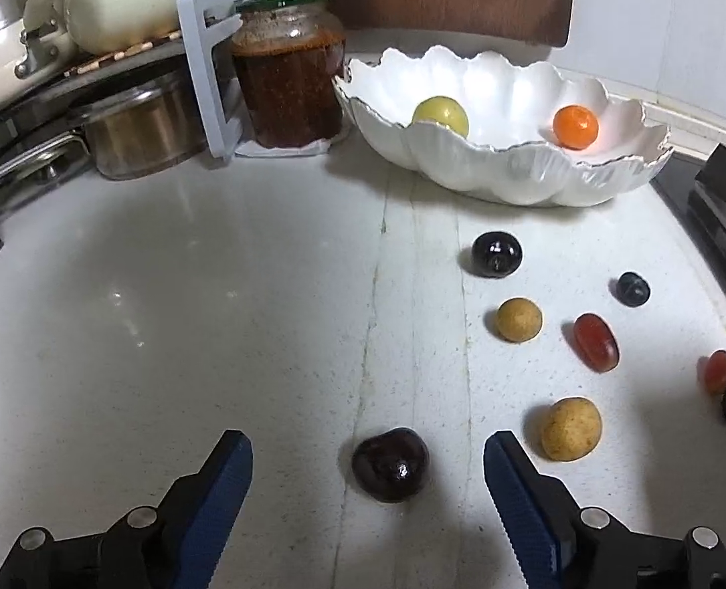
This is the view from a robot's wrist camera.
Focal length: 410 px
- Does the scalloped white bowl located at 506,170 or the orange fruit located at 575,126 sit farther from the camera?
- That would be the orange fruit.
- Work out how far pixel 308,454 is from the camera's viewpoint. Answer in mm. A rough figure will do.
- Its depth is about 158mm.
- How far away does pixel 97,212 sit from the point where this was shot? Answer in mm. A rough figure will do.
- The camera is 320mm from pixel 97,212.
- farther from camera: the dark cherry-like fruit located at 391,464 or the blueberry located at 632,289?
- The blueberry is deeper.
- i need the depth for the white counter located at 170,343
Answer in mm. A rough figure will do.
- That's 204mm.
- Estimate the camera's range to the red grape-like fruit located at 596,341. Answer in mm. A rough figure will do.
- Maybe 175mm.
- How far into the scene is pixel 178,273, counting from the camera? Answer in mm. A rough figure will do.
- Somewhere near 245mm.
